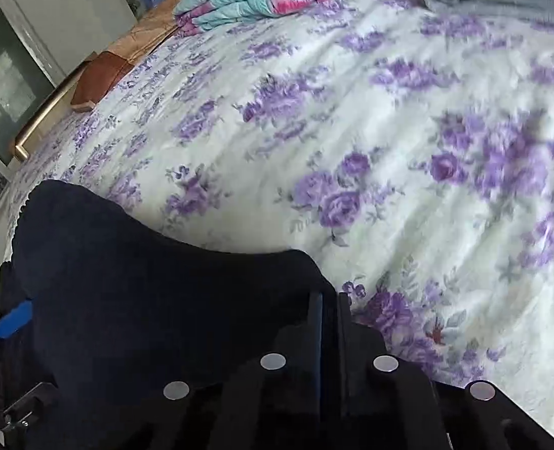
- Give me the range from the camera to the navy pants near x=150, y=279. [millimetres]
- 142mm.
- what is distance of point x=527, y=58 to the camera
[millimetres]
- 136mm.
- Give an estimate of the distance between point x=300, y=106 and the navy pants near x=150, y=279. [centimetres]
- 14.4cm.
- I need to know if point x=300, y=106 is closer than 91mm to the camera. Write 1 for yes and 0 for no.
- 0
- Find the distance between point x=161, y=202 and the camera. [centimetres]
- 20.8cm.
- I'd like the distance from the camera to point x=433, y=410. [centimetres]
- 5.4cm.
